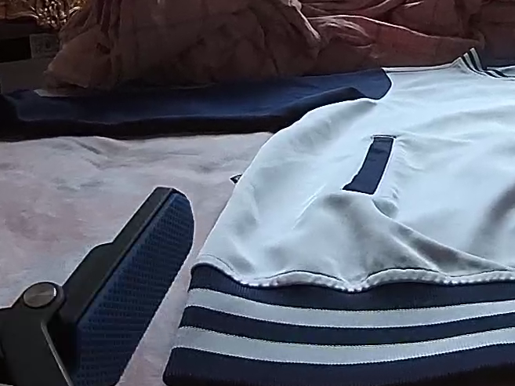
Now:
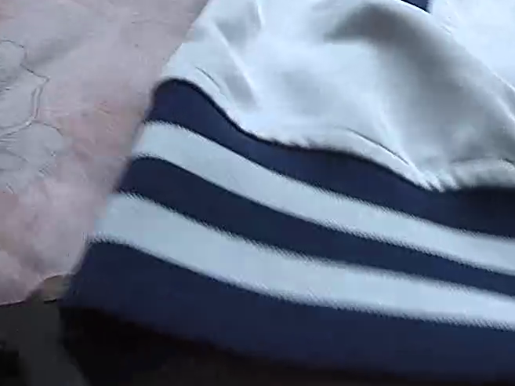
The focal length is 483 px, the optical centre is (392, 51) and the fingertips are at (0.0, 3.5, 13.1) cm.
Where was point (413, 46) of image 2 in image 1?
[352, 217]
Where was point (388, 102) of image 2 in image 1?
[334, 251]
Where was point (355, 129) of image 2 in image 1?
[306, 269]
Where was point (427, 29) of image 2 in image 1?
[361, 200]
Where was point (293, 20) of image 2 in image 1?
[279, 218]
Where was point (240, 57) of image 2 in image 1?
[241, 245]
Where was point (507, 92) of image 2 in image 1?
[402, 230]
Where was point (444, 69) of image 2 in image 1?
[363, 226]
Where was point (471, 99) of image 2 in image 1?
[375, 239]
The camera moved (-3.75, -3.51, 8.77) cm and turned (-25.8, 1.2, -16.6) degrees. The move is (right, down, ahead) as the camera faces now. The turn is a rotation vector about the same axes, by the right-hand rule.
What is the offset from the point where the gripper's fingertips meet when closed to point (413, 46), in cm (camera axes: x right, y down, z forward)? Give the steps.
Match in image 1: (352, 217)
Lens distortion: small
Without the rotation = (352, 217) rotated by (25.8, -1.2, 16.6) degrees = (331, -23)
Parallax in x = 331 - 413 = -82 px
Pixels from centre = 331 - 392 = -61 px
Depth = (focal length * move right - pixels from centre * move ahead) / parallax = (483 * (-3.75) - (-61) * 8.77) / (-82) = (-1811.25 - (-534.97)) / (-82) = -1276.28 / (-82) = 15.6 cm
Right of the camera = (x - centre x) * depth / focal length = (413 - 392) * 15.6 / 483 = 0.7 cm
Down from the camera = (y - centre y) * depth / focal length = (46 - 51) * 15.6 / 483 = -0.2 cm
From the fingertips = (right, down, depth) - fingertips = (0.7, -0.2, 15.6) - (0.0, 3.5, 13.1) = (0.7, -3.7, 2.5) cm
Is that point where the fingertips would close? no
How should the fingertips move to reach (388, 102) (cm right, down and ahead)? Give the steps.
Match in image 1: (334, 251)
Lens distortion: too large to triangulate
Depth by eye ~ 13.9 cm
Right of the camera = (x - centre x) * depth / focal length = (388 - 392) * 13.9 / 483 = -0.1 cm
Down from the camera = (y - centre y) * depth / focal length = (102 - 51) * 13.9 / 483 = 1.5 cm
From the fingertips = (right, down, depth) - fingertips = (-0.1, 1.5, 13.9) - (0.0, 3.5, 13.1) = (-0.1, -2.0, 0.8) cm
Is that point where the fingertips would close? maybe
